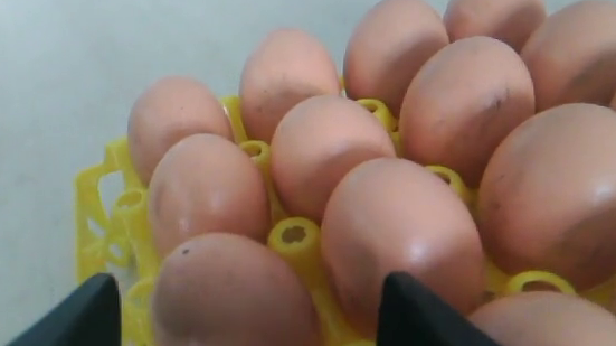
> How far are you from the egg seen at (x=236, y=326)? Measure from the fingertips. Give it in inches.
0.3
